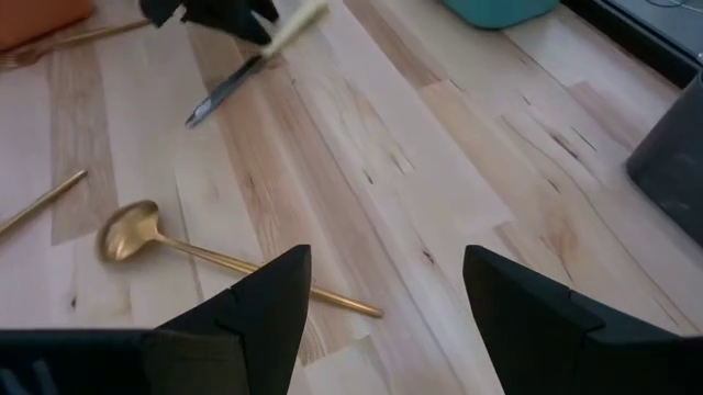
Q1. What distance is the spoon @ (x=130, y=228) from the robot's fingertips?
A1. Around 213 mm

